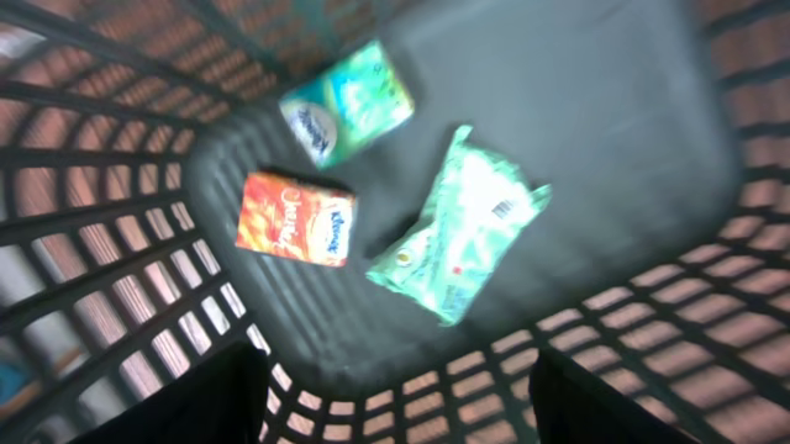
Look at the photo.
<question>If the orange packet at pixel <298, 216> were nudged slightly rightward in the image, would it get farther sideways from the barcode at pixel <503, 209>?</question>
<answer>no</answer>
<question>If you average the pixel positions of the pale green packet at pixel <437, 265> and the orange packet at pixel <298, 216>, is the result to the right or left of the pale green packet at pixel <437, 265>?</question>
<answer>left</answer>
